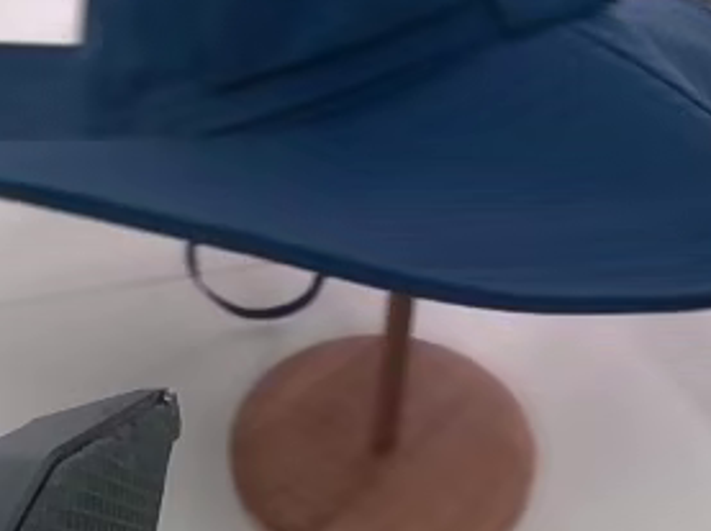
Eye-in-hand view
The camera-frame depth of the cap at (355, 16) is 27.3 centimeters.
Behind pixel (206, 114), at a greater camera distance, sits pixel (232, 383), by 19.4 centimeters.
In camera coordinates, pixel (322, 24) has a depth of 27.5 centimeters.
